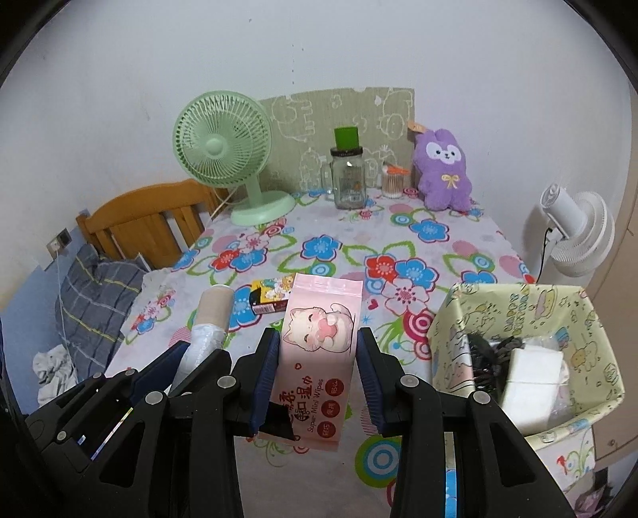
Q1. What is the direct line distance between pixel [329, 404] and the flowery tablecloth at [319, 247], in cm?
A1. The distance is about 36.0cm.

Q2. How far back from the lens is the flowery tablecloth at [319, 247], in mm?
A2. 450mm from the camera.

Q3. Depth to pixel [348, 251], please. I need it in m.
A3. The depth is 0.430m.

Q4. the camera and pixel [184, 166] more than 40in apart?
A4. No

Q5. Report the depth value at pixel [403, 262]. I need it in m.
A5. I'd estimate 0.386m.

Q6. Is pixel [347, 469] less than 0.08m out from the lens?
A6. No

